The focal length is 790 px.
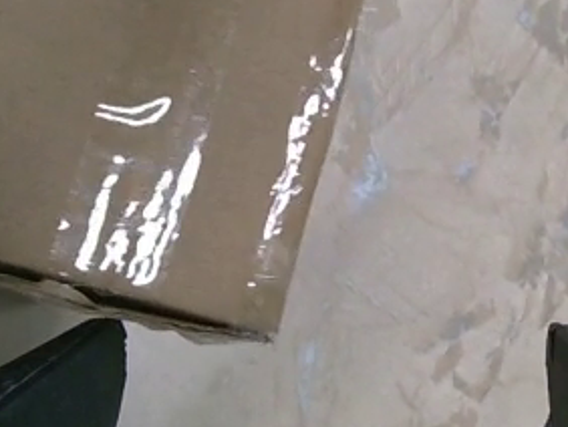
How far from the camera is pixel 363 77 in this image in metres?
0.28

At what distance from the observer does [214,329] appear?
5.14 inches

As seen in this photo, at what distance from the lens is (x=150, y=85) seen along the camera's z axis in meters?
0.12

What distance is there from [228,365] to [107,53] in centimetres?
14.6

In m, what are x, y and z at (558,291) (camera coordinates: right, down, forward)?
(0.121, 0.034, 0.335)

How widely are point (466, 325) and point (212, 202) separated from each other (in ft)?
0.65

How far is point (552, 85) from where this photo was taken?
0.33 meters

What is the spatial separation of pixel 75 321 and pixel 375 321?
10.6 cm

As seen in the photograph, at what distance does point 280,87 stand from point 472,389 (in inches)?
8.10

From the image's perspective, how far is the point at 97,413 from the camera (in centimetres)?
13.7

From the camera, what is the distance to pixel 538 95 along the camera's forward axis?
0.33 meters

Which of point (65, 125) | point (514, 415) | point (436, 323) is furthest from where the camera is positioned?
point (514, 415)

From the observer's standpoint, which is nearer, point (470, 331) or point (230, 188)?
point (230, 188)

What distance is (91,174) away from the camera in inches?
4.65

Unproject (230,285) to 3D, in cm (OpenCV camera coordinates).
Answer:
(-0.8, 1.2, 13.0)

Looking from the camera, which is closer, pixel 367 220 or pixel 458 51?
pixel 367 220

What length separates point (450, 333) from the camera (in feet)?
0.98
